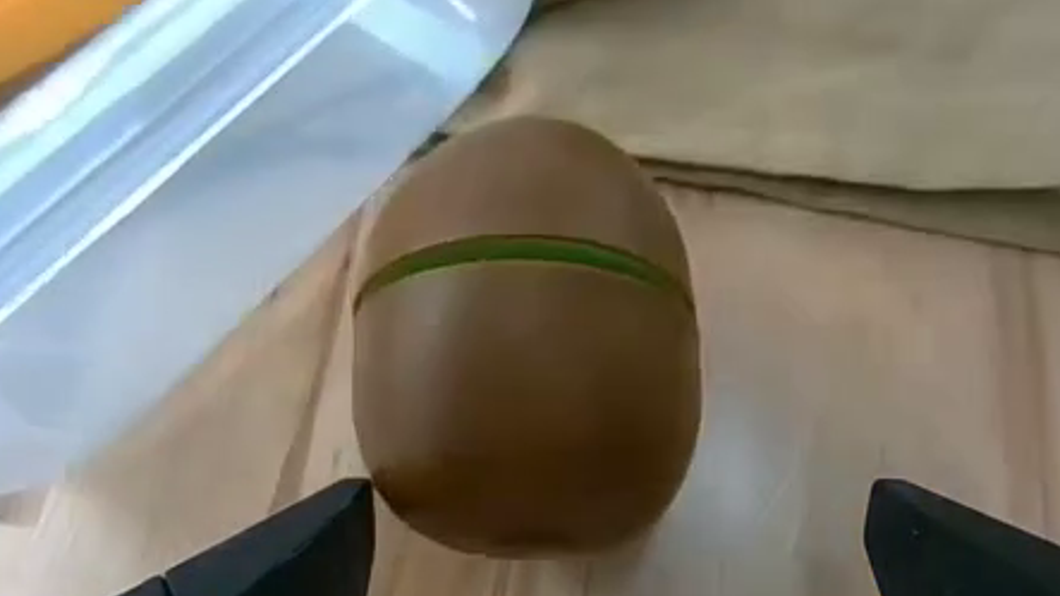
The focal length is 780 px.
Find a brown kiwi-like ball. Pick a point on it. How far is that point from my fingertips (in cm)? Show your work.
Where the fingertips would meet: pixel (638, 520), depth ≈ 11.0 cm
Brown kiwi-like ball: pixel (527, 338), depth ≈ 9.7 cm
Forward = object depth - fingertip depth = 9.7 - 11.0 = -1.3 cm
Right of the fingertips ≈ -1.5 cm
Down from the fingertips ≈ -2.5 cm
Distance = sqrt(forward^2 + right^2 + down^2) = sqrt((-1.3)^2 + (-1.5)^2 + (-2.5)^2) = 3.2 cm
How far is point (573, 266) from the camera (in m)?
0.100
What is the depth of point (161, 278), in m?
0.151
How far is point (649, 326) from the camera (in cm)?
10.3
